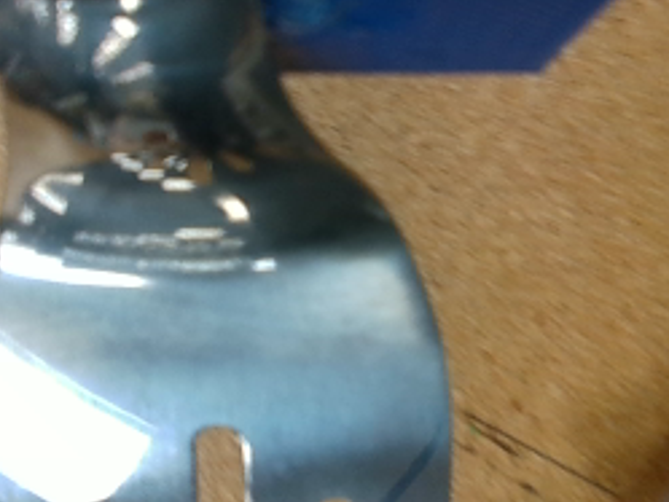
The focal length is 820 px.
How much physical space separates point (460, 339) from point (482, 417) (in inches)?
1.08

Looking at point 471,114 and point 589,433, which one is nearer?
point 471,114

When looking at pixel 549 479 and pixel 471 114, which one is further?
pixel 549 479

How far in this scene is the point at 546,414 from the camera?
25.5 cm

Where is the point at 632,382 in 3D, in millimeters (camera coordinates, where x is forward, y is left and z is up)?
(254, -92, -41)

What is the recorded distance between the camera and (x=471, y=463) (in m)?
0.26

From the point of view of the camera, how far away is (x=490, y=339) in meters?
0.25

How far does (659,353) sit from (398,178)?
9.9 centimetres

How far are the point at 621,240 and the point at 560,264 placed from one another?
19mm

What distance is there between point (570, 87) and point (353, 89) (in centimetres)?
6.0

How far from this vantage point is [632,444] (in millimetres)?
261

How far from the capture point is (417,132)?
224 millimetres

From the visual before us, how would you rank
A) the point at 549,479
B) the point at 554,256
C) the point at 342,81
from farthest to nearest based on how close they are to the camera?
the point at 549,479
the point at 554,256
the point at 342,81

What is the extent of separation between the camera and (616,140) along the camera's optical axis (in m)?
0.23

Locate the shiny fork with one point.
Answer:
[194, 291]

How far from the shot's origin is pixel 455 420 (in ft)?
0.83

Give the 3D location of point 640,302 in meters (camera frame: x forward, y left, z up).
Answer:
(0.245, -0.092, -0.015)

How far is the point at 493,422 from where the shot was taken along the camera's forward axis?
0.26 metres
